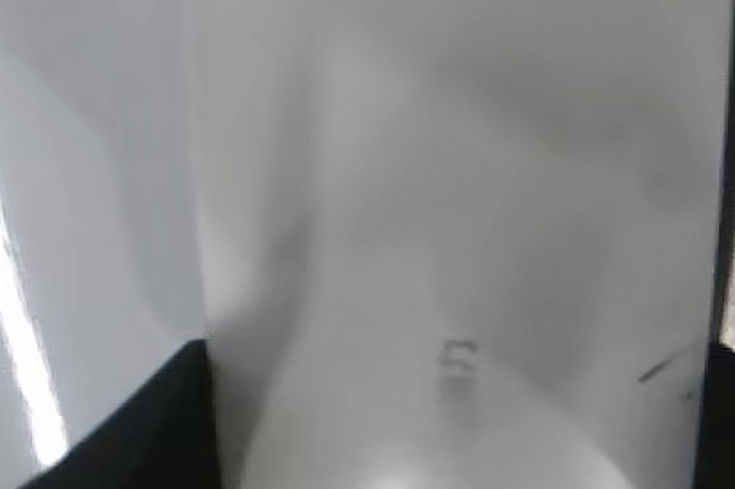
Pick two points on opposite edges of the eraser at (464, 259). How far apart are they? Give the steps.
Real size ≈ 6.0 cm
Edge pixels: (202, 259), (714, 259)
Apparent size = 714 - 202 = 512 px
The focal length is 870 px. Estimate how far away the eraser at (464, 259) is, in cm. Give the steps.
Depth = focal length × real size / apparent size = 870 × 6.0 / 512 = 10.2 cm
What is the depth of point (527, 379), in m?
0.10
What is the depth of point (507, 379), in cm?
10.4
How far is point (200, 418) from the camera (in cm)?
10.4
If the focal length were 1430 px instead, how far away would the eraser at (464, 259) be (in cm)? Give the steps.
Depth = focal length × real size / apparent size = 1430 × 6.0 / 512 = 16.8 cm
